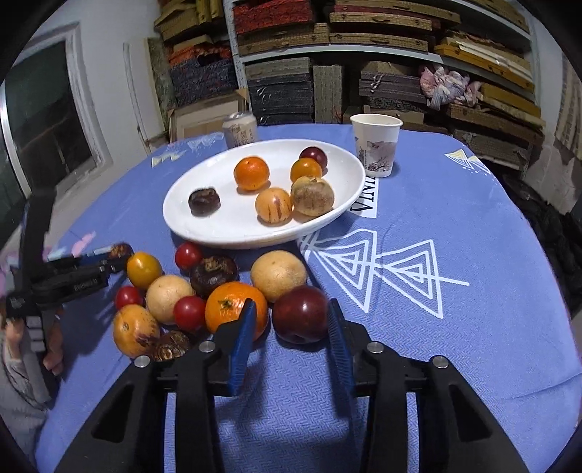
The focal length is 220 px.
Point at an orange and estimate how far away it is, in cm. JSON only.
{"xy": [251, 171], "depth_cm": 26.1}
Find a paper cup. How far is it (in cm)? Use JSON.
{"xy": [377, 132], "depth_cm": 24.5}
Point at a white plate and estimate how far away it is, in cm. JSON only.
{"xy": [235, 225], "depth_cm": 23.9}
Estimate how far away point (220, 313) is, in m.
0.132
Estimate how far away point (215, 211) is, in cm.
26.5
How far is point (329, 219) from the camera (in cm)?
18.7
